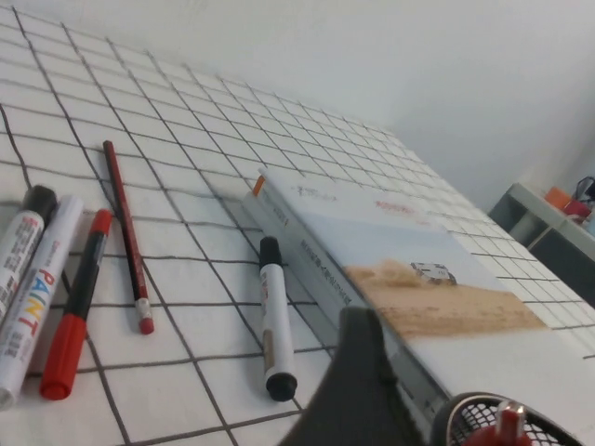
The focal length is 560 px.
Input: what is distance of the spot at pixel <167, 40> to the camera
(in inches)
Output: 25.9 inches
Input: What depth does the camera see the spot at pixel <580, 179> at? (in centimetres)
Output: 145.6 centimetres
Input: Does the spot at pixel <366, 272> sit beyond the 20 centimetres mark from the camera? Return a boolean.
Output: true
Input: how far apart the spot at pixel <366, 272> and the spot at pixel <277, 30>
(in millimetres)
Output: 454 millimetres
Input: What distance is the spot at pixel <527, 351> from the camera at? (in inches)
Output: 15.9 inches
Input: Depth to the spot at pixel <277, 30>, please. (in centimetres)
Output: 72.4 centimetres
